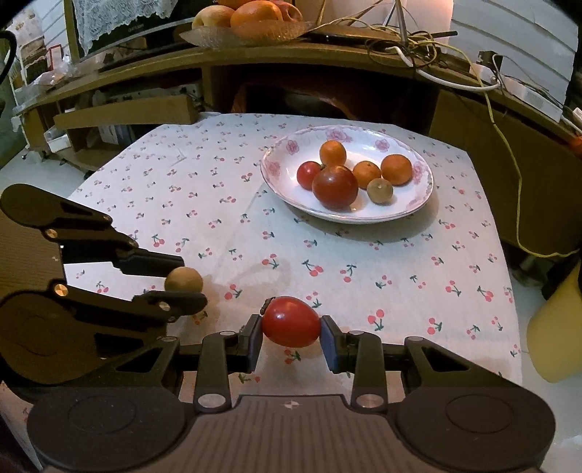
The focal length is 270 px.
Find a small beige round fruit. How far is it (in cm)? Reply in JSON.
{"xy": [184, 278], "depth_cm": 17.1}
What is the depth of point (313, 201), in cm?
26.2
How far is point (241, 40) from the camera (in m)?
0.32
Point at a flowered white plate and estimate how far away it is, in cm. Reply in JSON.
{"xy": [282, 161], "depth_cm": 29.0}
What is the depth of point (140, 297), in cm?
12.6
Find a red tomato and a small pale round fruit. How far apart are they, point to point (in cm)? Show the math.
Red tomato: at (290, 322), depth ≈ 13.0 cm
Small pale round fruit: at (381, 191), depth ≈ 24.2 cm
Gap across the image ≈ 12.7 cm
Depth gap = 24.2 - 13.0 = 11.2 cm
Distance = √(gap across the image² + depth gap²) = √(12.7² + 11.2²) = 16.9 cm
